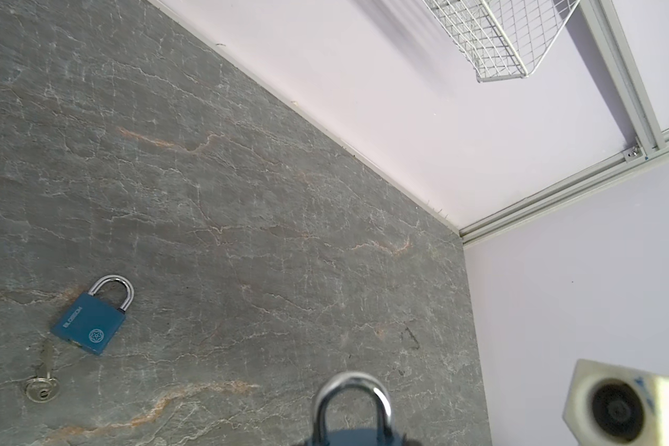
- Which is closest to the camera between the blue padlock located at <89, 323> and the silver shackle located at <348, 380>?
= silver shackle
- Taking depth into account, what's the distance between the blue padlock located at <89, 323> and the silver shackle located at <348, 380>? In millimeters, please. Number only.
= 283
